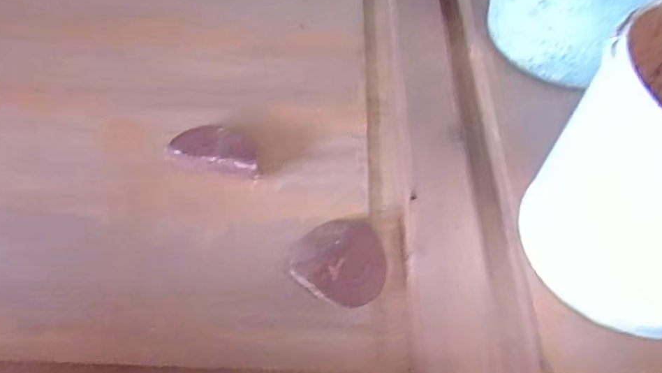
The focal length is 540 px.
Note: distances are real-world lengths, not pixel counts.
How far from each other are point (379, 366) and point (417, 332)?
0.040 metres

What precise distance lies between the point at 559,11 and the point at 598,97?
0.571ft

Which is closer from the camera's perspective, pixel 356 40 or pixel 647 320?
pixel 647 320

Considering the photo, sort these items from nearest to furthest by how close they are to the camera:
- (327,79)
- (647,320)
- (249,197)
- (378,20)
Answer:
(647,320) → (249,197) → (327,79) → (378,20)

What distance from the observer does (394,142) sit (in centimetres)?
52.8

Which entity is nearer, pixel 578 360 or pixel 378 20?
pixel 578 360

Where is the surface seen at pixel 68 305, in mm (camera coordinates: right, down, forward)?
(-205, 93, 424)

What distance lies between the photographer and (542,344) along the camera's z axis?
1.370 ft

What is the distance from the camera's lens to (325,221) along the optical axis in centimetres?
47.1

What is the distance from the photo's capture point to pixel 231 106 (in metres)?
0.543

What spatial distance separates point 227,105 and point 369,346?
275 mm

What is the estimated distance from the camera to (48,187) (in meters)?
0.486

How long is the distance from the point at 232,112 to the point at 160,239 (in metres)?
0.147

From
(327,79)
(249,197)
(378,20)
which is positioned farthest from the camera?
(378,20)

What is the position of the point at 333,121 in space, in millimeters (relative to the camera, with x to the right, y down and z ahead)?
(2, -65, 540)

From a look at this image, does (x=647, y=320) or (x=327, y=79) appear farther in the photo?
(x=327, y=79)

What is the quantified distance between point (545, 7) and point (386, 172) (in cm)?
21.6

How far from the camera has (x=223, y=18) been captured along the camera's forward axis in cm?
63.7

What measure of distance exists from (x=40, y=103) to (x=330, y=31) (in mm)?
323

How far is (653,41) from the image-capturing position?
412mm

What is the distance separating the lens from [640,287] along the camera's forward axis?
14.69 inches

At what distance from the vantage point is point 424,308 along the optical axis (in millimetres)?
425

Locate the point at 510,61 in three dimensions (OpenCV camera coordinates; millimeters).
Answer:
(194, -135, 590)
